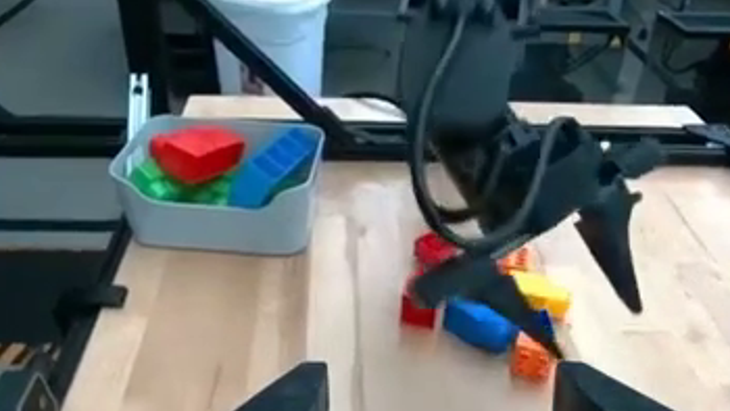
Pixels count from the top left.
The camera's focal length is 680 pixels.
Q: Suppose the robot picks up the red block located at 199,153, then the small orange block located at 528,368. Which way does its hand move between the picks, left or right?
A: Right
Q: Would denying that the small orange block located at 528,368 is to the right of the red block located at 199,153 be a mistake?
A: Yes
